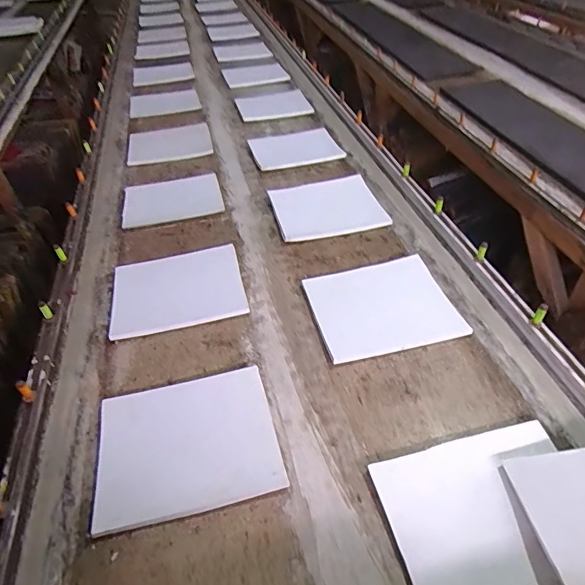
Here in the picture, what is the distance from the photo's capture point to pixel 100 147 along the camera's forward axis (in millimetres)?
1278

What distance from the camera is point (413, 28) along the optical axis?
218.0 centimetres

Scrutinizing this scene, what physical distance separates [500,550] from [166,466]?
0.46m

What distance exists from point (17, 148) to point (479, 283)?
1.94 m

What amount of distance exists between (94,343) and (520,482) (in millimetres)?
733

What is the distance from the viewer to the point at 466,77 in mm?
1721

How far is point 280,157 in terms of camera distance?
124.2cm

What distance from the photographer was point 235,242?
100.3 centimetres

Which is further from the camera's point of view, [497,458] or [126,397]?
[126,397]

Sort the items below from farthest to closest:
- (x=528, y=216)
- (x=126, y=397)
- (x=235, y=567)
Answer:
(x=528, y=216), (x=126, y=397), (x=235, y=567)

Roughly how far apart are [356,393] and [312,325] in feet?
0.54

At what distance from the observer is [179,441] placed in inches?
25.92

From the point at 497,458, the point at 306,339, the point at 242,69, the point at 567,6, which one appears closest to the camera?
the point at 497,458

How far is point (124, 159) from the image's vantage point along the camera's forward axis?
4.091 ft

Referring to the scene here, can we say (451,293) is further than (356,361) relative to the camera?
Yes

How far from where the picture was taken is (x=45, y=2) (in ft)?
6.31

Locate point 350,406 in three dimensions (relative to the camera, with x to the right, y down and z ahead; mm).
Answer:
(96, 187, 708)

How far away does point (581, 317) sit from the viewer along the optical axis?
112.5 cm

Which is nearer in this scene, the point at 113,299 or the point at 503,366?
the point at 503,366

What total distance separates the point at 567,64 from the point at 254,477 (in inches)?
78.73

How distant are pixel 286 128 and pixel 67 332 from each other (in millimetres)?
927

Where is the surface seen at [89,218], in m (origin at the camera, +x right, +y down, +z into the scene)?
(-0.499, -0.183, 1.058)

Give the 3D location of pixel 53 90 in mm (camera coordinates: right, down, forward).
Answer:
(-1114, -941, 2004)
